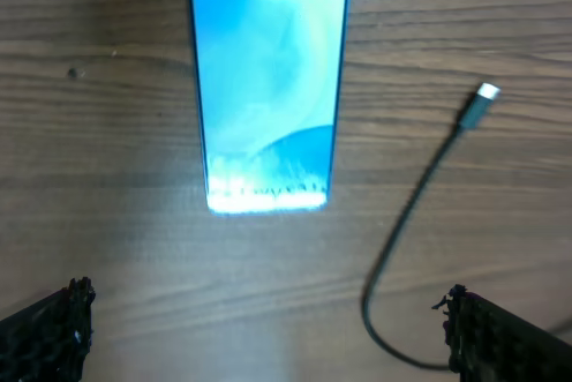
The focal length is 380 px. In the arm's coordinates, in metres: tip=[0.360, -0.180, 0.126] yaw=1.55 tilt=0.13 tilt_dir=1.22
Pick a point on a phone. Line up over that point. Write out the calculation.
Phone: pixel (268, 10)
Spot straight below the gripper: (243, 127)
Offset right in the image ≈ 0.014 m
Offset up in the image ≈ 0.059 m
Image right, in the arm's axes = (cos(yaw), sin(yaw)) = (cos(1.55), sin(1.55)) = (0.021, 1.000)
Image up, in the arm's axes = (-sin(yaw), cos(yaw)) = (-1.000, 0.021)
Move = offset right * image right + offset up * image up = 0.014 * (0.021, 1.000) + 0.059 * (-1.000, 0.021) = (-0.059, 0.015) m
Target = tip + move = (0.360, -0.180) + (-0.059, 0.015) = (0.301, -0.165) m
Length of the move = sqrt((-0.059)^2 + 0.015^2) = 0.061 m
Lined up already (within 0.02 m)? 0.061 >= 0.02, so no
